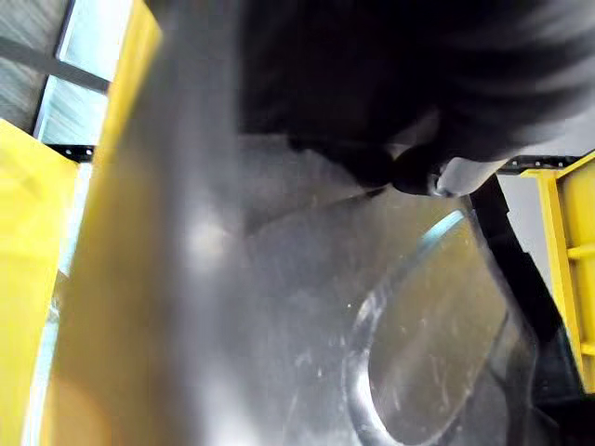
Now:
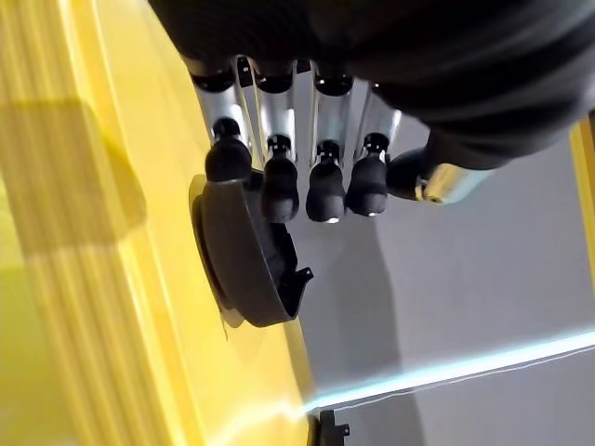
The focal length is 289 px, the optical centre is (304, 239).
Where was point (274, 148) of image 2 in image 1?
moved
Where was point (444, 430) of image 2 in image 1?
out of view
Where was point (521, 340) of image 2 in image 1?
out of view
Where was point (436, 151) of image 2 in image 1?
on the gripper
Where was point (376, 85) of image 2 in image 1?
on the gripper
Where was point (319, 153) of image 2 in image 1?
moved
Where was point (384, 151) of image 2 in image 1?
moved
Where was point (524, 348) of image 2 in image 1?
out of view
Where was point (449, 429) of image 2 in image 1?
out of view
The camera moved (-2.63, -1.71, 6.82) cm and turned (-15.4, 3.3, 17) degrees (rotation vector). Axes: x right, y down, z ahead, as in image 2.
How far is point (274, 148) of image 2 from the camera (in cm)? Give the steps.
Match in image 1: it moved, so can't triangulate
Depth ≈ 13.6 cm
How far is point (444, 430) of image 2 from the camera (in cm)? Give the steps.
Match in image 1: out of view, so can't triangulate
Depth ≈ 82.8 cm
